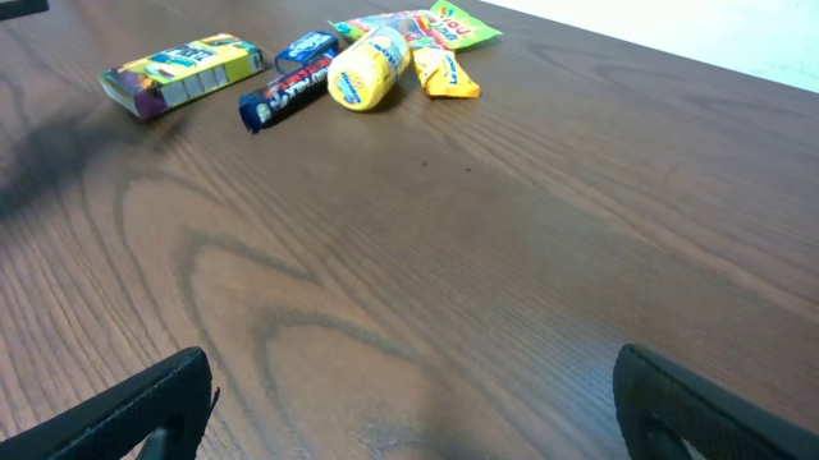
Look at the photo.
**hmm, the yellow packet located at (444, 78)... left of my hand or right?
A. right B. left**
A

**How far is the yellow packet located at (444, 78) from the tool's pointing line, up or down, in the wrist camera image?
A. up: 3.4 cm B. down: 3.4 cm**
A

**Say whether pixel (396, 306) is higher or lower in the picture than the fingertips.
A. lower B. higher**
B

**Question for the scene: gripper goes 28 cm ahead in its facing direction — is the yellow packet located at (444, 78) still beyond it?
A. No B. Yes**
B

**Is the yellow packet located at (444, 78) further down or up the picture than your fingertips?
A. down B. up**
B

